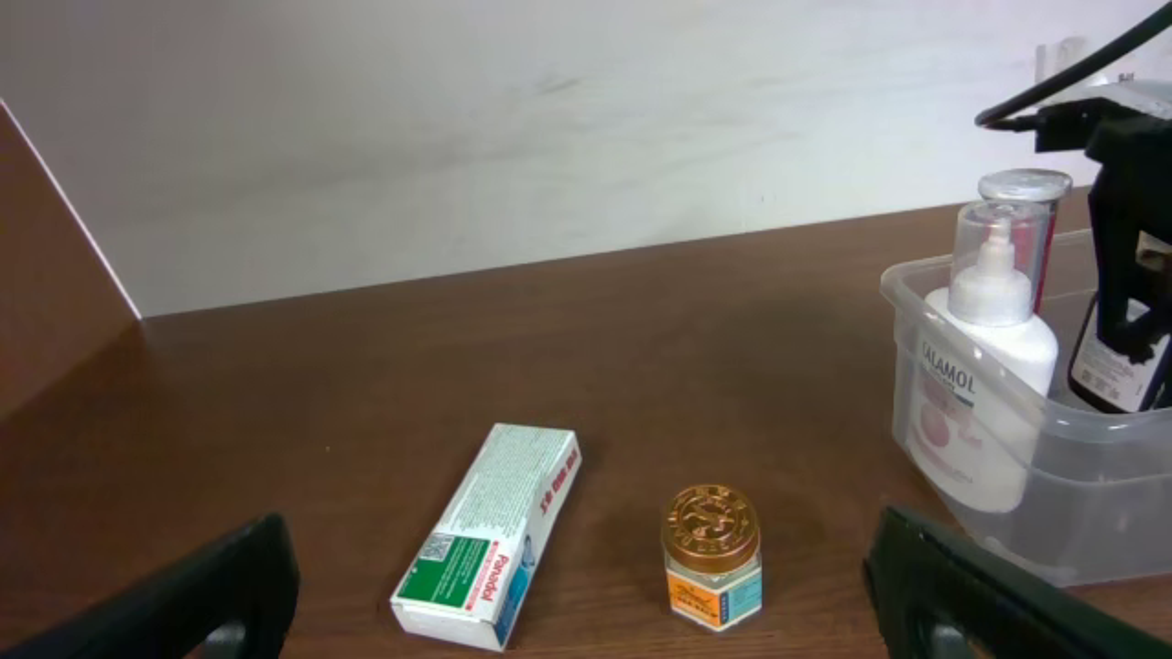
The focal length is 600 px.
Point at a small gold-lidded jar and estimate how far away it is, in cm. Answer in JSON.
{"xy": [709, 520], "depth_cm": 24.1}
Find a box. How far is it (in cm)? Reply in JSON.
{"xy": [458, 597], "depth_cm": 25.1}
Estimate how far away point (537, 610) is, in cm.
27.4
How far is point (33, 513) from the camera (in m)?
0.40
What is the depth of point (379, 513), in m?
0.34
